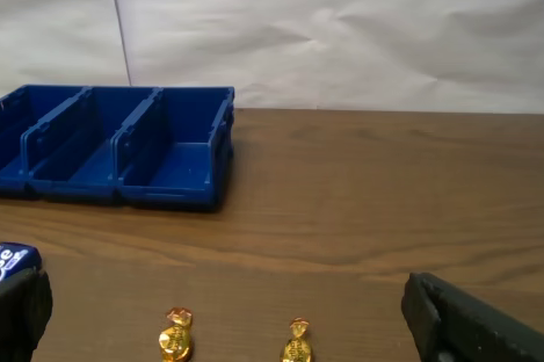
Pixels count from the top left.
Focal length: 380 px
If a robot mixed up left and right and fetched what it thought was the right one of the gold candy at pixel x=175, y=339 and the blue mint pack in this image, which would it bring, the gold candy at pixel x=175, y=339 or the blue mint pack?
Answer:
the blue mint pack
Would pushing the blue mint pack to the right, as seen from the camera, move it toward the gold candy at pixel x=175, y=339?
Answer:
yes
